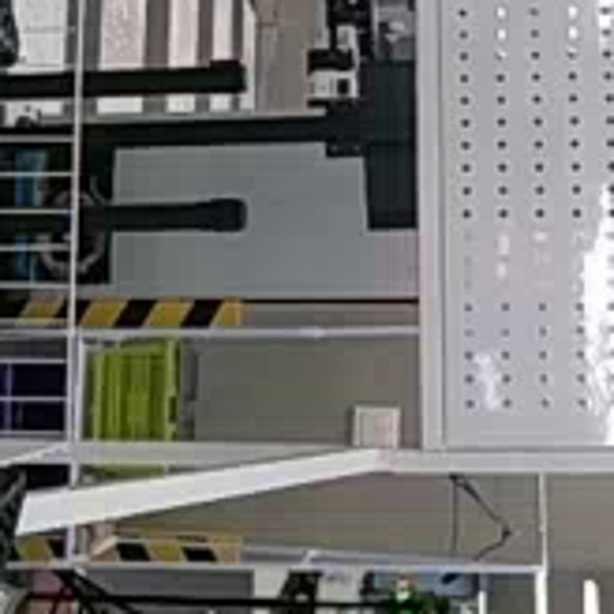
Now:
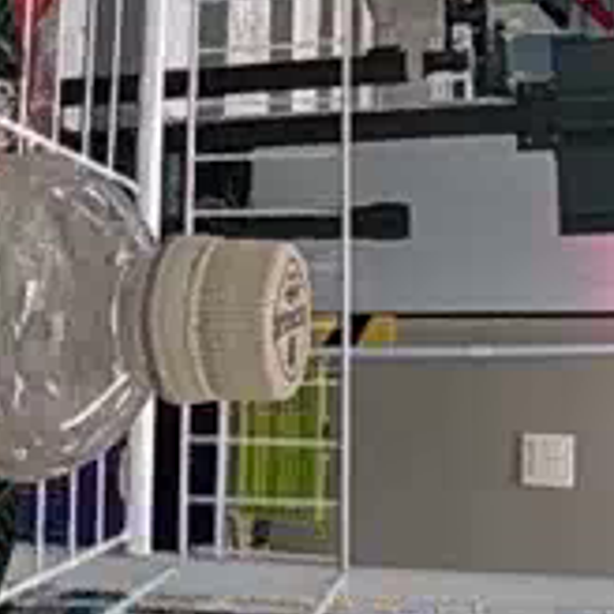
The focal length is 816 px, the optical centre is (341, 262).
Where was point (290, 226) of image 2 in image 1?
[140, 216]
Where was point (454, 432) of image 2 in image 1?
[294, 405]
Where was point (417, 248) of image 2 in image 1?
[254, 240]
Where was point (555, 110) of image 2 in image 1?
[355, 123]
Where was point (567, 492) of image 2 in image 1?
hidden
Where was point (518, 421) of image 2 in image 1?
[351, 395]
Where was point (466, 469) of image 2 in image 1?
[304, 438]
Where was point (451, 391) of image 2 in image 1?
[292, 368]
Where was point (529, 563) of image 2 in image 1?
[357, 520]
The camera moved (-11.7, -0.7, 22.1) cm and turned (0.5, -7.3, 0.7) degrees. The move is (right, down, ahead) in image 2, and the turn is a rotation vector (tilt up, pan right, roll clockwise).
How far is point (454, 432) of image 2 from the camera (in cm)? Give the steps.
In image 1: (294, 405)
Lens distortion: small
Corrected for the turn = (294, 405) rotated by (-0.5, 7.3, -0.7) degrees = (400, 412)
Disparity in x = 400 - 454 = -54 px
Pixels from centre = 400 - 341 = 59 px
Depth = (focal length * move right - pixels from centre * move ahead) / disparity = (816 * (-11.7) - 59 * 22.1) / (-54) = (-9547.2 - 1303.9) / (-54) = -10851.1 / (-54) = 200.9 cm
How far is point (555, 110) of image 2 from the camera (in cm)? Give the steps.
In image 1: (355, 123)
Lens distortion: small
Corrected for the turn = (355, 123) rotated by (-0.5, 7.3, -0.7) degrees = (458, 128)
Disparity in x = 458 - 555 = -97 px
Pixels from centre = 458 - 341 = 117 px
Depth = (focal length * move right - pixels from centre * move ahead) / disparity = (816 * (-11.7) - 117 * 22.1) / (-97) = (-9547.2 - 2585.7) / (-97) = -12132.9 / (-97) = 125.1 cm
